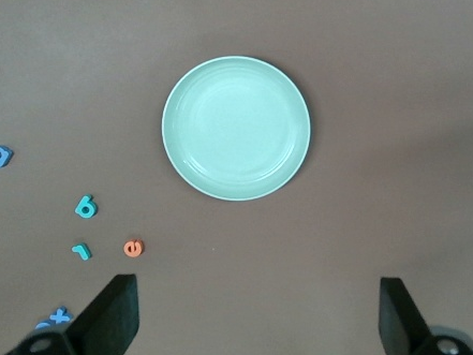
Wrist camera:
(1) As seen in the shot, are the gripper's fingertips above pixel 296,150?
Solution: no
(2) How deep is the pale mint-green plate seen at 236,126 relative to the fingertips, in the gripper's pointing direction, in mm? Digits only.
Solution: 417
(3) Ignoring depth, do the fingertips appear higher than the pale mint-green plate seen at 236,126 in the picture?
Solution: no
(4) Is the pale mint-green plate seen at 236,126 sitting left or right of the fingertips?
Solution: left
